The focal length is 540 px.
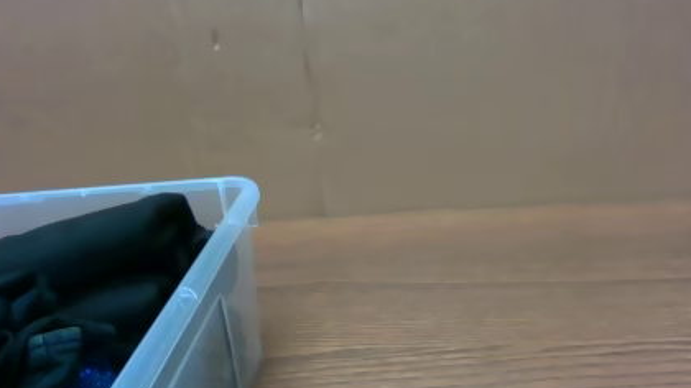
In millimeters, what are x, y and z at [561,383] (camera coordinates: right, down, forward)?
(144, 126, 346)

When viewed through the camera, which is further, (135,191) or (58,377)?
(135,191)

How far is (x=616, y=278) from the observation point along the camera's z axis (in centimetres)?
45.6

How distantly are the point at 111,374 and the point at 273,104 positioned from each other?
1.366ft

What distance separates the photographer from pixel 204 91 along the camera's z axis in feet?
2.042

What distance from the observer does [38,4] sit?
606 millimetres

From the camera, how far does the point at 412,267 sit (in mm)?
513

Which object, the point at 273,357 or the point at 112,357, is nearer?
the point at 112,357

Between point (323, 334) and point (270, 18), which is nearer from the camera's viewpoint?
point (323, 334)

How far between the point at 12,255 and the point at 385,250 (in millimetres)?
345

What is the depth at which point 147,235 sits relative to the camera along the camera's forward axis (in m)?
0.307

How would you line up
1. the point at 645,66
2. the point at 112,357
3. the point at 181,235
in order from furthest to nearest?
the point at 645,66
the point at 181,235
the point at 112,357

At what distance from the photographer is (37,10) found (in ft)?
1.999

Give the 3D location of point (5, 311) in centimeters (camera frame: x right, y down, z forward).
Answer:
(-14.1, 4.9, 21.8)

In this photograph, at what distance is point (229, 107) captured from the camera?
626 millimetres

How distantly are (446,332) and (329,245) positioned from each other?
19.7cm

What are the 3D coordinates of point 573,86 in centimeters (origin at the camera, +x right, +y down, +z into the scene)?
(24.3, -11.4, 57.7)

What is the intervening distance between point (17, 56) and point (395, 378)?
57.1 centimetres

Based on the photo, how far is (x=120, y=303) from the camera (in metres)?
0.279

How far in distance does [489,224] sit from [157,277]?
383 millimetres

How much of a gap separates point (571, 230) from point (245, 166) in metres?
0.373

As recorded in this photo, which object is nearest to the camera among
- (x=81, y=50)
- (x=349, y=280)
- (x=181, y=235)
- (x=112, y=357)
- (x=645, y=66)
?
(x=112, y=357)

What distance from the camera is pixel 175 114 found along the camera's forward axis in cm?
63.4
